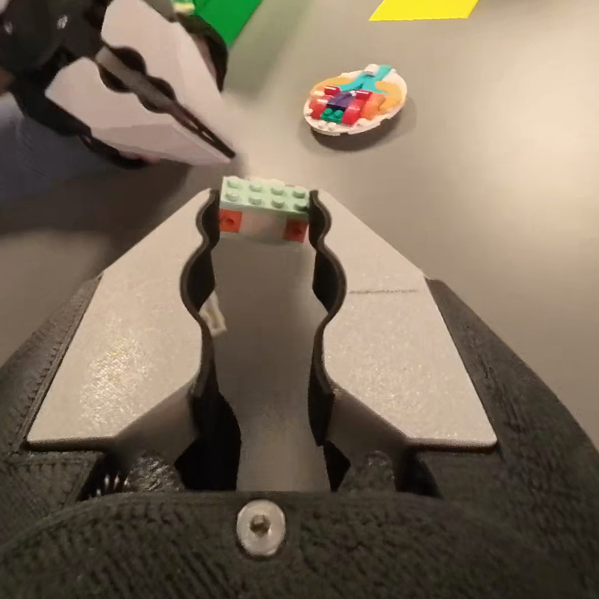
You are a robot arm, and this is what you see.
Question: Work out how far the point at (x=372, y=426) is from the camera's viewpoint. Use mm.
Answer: 71 mm

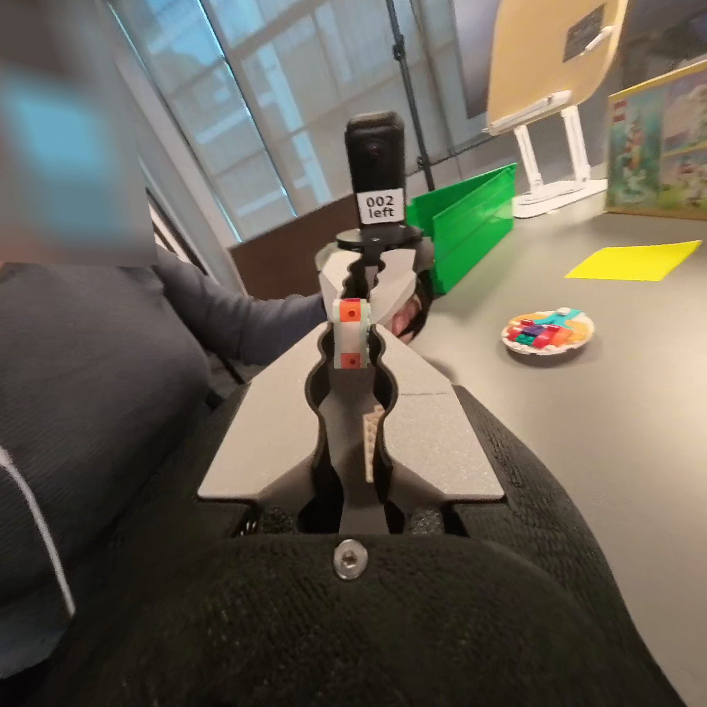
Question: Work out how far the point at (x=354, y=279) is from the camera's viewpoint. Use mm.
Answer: 218 mm

